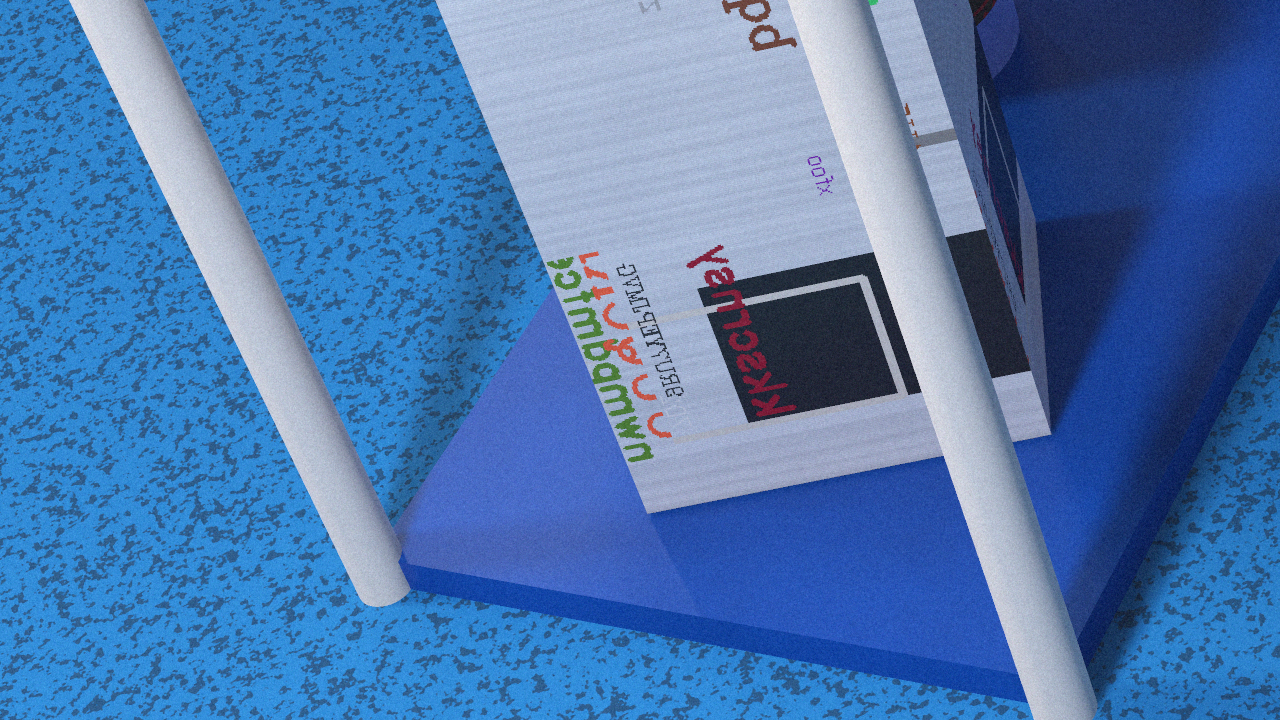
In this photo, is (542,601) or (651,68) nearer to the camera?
(651,68)

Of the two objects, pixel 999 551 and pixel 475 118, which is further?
pixel 475 118

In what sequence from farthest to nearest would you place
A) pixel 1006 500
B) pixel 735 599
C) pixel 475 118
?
pixel 475 118 → pixel 735 599 → pixel 1006 500

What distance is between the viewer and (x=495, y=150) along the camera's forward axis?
3.115ft

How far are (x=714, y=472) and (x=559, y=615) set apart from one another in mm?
42

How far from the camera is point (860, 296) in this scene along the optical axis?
795mm

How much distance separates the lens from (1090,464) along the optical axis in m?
0.810

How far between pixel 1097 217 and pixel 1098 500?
3.20 inches

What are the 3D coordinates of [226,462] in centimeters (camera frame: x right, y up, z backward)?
(-8.8, -2.2, -89.8)

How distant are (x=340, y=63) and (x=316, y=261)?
0.231 feet

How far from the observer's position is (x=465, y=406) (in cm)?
88.9

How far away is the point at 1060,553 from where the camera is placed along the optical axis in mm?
795

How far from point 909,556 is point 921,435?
1.04 inches

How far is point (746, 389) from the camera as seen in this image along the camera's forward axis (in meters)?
0.812

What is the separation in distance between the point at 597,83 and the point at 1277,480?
6.09 inches

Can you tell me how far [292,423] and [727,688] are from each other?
0.324 ft

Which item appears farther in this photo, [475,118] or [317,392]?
[475,118]

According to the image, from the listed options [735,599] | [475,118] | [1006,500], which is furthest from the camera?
[475,118]

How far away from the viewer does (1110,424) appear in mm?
817

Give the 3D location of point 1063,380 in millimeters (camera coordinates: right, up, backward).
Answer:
(83, -4, -829)

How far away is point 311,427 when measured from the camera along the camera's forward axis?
81.8 centimetres

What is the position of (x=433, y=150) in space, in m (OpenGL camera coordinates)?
(-0.047, 0.048, -0.956)

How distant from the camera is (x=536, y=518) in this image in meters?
0.845
